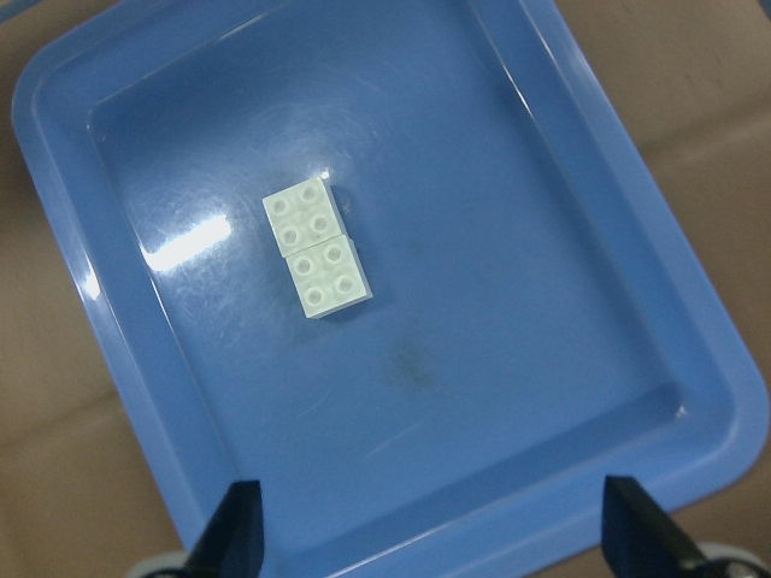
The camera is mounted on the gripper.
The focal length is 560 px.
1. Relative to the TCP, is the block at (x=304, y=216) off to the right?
No
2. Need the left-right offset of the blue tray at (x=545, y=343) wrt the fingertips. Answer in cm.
Something like 6.4 cm to the right.
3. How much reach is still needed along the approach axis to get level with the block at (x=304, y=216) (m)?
The block at (x=304, y=216): 0.125 m.
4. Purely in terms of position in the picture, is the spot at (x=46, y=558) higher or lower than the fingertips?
The spot at (x=46, y=558) is lower in the picture.
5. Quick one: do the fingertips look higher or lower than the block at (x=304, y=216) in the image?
In the image, the fingertips appear lower than the block at (x=304, y=216).
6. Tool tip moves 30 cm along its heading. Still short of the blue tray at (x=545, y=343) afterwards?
No
